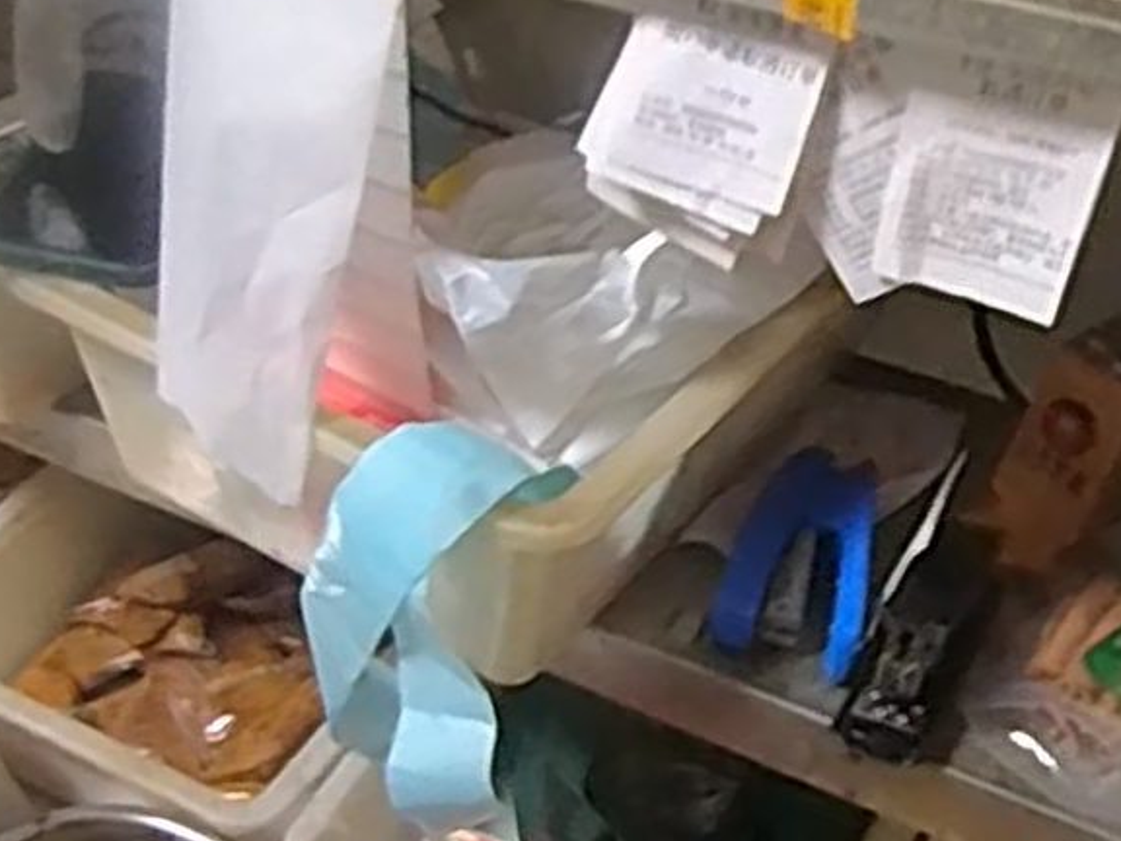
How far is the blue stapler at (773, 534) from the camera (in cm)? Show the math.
Edge pixels: (803, 449), (742, 652)
True size: about 8.8 cm
Size in pixels = sqrt((803 - 742)^2 + (652 - 449)^2) = 212 px
Focal length: about 1480 px
Distance from the camera = focal length * true size / size in pixels = 1480 * 8.8 / 212 = 61.4 cm
